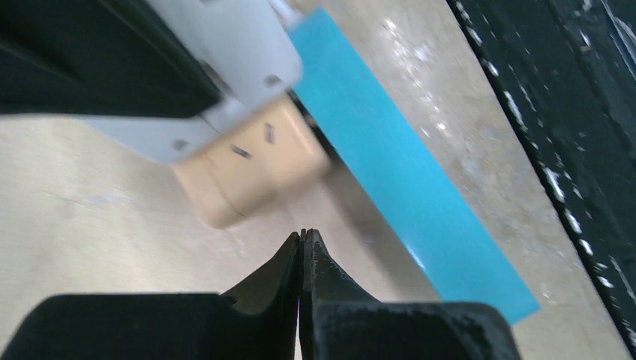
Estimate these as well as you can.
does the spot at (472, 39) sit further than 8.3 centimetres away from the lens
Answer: Yes
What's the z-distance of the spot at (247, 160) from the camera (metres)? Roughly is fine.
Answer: 0.13 metres
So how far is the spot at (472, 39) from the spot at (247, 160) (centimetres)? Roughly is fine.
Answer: 14 centimetres
